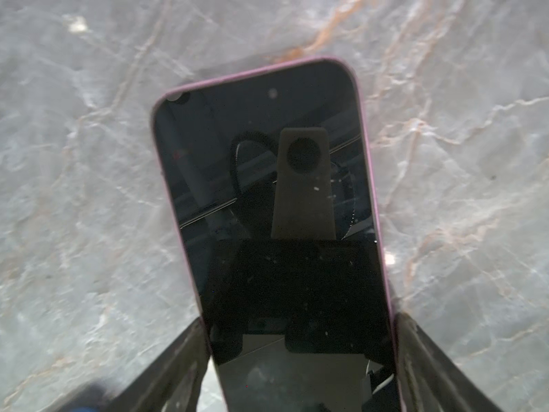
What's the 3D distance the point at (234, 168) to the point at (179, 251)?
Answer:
0.040 m.
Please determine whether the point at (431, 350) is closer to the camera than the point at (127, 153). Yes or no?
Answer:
Yes.
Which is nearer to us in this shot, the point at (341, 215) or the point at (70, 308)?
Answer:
The point at (341, 215).
